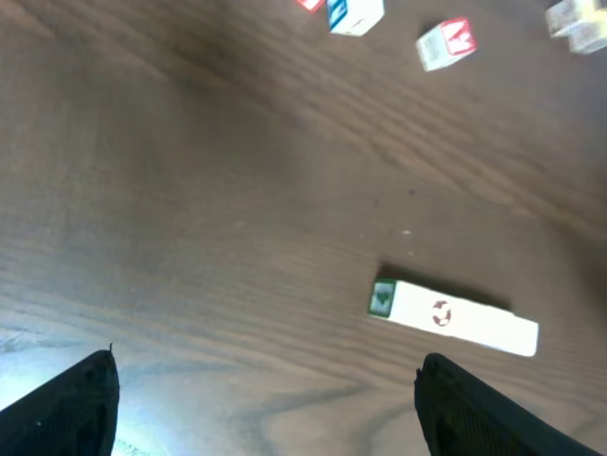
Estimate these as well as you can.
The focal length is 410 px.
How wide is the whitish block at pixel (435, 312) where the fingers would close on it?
30 millimetres
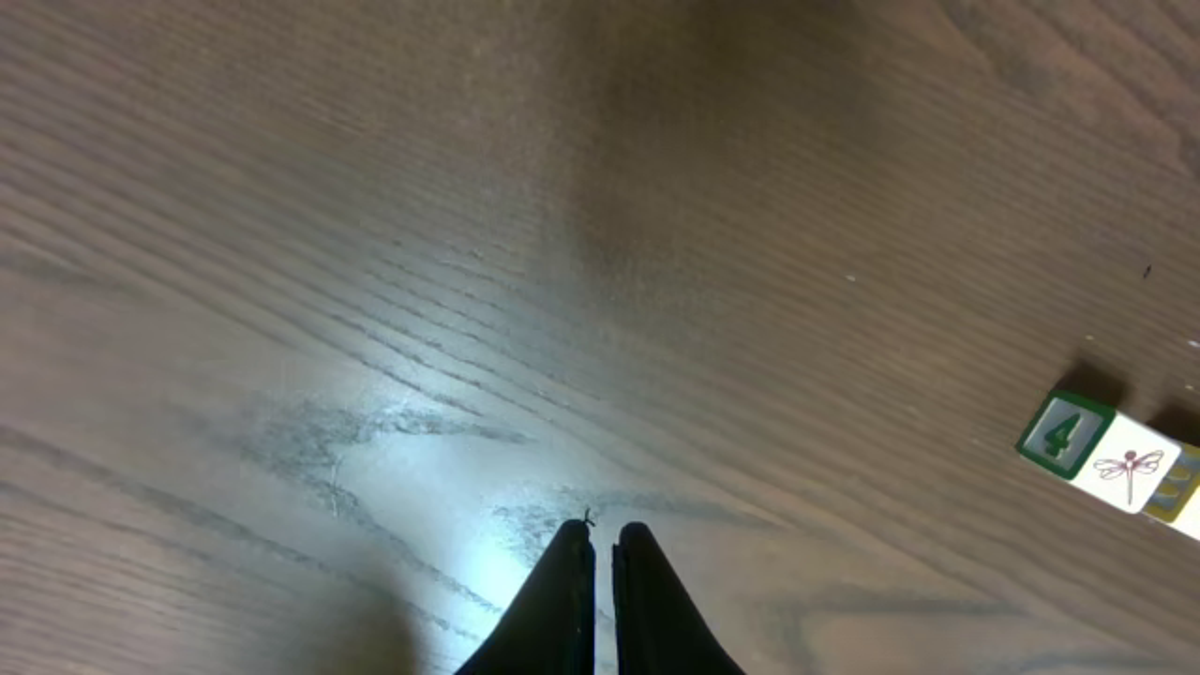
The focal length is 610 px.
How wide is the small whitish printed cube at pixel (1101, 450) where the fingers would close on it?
28 millimetres
